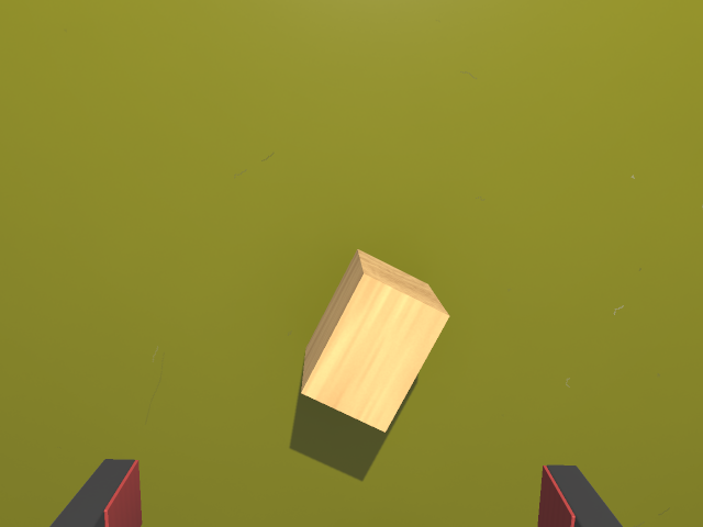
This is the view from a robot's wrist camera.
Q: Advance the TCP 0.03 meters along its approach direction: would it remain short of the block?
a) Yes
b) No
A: a
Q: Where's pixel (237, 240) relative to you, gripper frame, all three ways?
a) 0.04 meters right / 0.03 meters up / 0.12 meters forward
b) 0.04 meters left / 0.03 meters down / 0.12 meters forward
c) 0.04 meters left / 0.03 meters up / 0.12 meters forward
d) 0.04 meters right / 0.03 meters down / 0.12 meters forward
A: c
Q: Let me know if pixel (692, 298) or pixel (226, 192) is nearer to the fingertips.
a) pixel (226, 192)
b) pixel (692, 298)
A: a
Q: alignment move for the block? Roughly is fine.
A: 0.01 meters right / 0.01 meters up.
